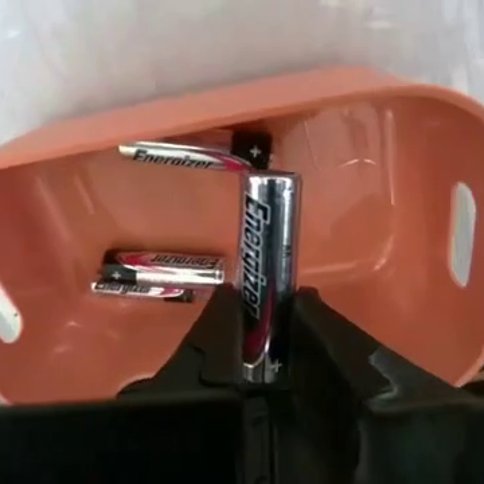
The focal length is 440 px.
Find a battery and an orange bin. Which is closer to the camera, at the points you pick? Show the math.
Battery: pixel (272, 187), depth: about 9.5 cm
Orange bin: pixel (383, 139), depth: about 15.5 cm
Compare the depths: 9.5 < 15.5
Closer: battery
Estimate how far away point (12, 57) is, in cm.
14.7
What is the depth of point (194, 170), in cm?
16.5
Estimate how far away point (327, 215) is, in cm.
17.3
